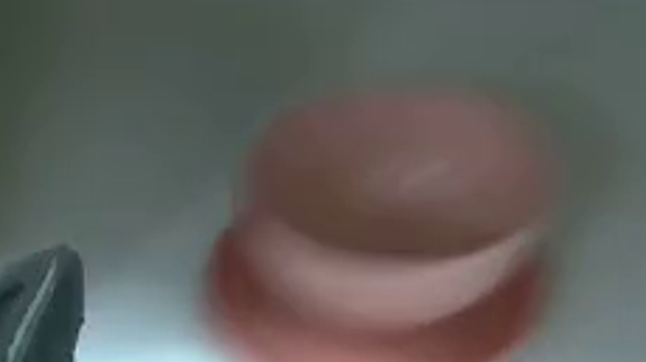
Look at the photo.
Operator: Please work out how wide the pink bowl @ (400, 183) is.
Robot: Around 14.5 centimeters
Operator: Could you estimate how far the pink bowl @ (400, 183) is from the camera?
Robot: Around 48.2 centimeters
